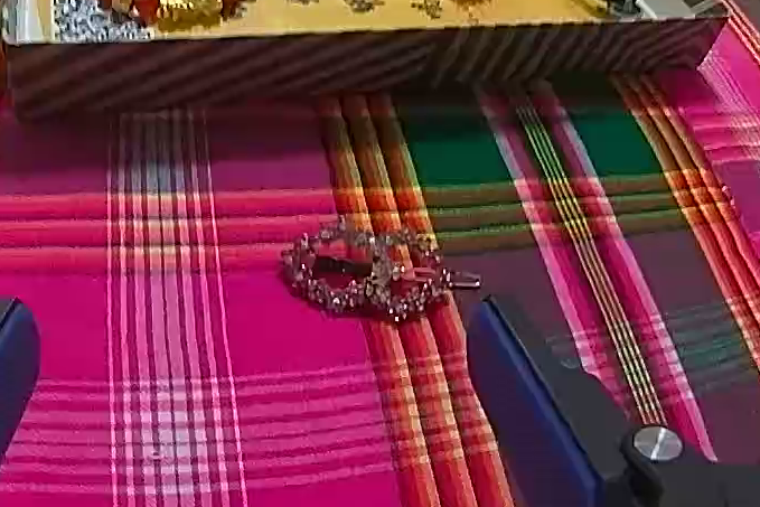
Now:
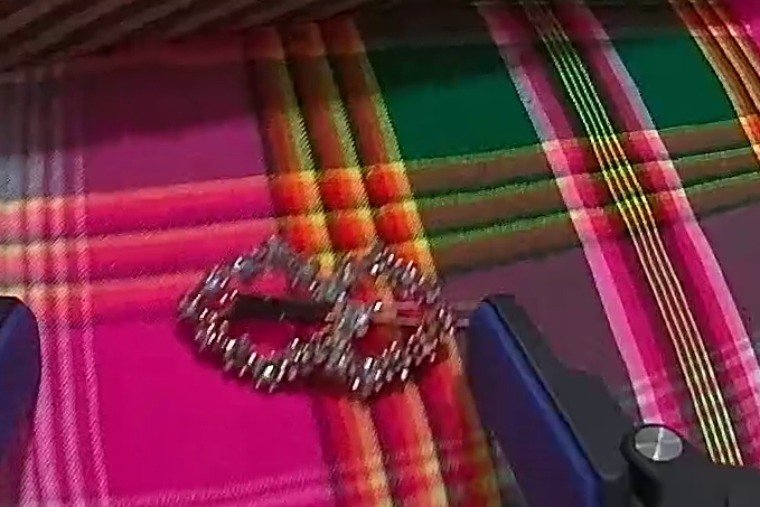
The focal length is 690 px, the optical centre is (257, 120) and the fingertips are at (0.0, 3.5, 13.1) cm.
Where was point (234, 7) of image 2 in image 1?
[309, 81]
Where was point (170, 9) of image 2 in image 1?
[267, 80]
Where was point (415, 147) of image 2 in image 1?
[428, 177]
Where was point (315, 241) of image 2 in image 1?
[363, 229]
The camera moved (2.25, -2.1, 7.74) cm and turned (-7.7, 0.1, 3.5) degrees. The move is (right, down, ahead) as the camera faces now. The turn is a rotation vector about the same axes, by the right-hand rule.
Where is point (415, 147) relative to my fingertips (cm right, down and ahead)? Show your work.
In image 1: (428, 177)
Lens distortion: small
With the camera's turn undone = (428, 177) rotated by (7.7, -0.1, -3.5) degrees = (427, 74)
Shift in y = 74 - 147 = -73 px
Pixels from centre = 74 - 120 = -46 px
Depth = (focal length * move down - pixels from centre * move ahead) / shift = (690 * (-2.1) - (-46) * 7.74) / (-73) = (-1449 - (-356.04)) / (-73) = -1092.96 / (-73) = 15.0 cm
Right of the camera = (x - centre x) * depth / focal length = (415 - 257) * 15.0 / 690 = 3.4 cm
Down from the camera = (y - centre y) * depth / focal length = (147 - 120) * 15.0 / 690 = 0.6 cm
Offset = (right, down, depth) - fingertips = (3.4, 0.6, 15.0) - (0.0, 3.5, 13.1) = (3.4, -2.9, 1.9) cm
Between the fingers? no
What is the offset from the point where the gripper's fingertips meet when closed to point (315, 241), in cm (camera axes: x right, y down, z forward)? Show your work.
In image 1: (363, 229)
Lens distortion: small
With the camera's turn undone = (363, 229) rotated by (7.7, -0.1, -3.5) degrees = (364, 129)
Shift in y = 129 - 241 = -112 px
Pixels from centre = 129 - 120 = 9 px
Depth = (focal length * move down - pixels from centre * move ahead) / shift = (690 * (-2.1) - 9 * 7.74) / (-112) = (-1449 - 69.66) / (-112) = -1518.66 / (-112) = 13.6 cm
Right of the camera = (x - centre x) * depth / focal length = (315 - 257) * 13.6 / 690 = 1.1 cm
Down from the camera = (y - centre y) * depth / focal length = (241 - 120) * 13.6 / 690 = 2.4 cm
Offset = (right, down, depth) - fingertips = (1.1, 2.4, 13.6) - (0.0, 3.5, 13.1) = (1.1, -1.1, 0.5) cm
Between the fingers? maybe
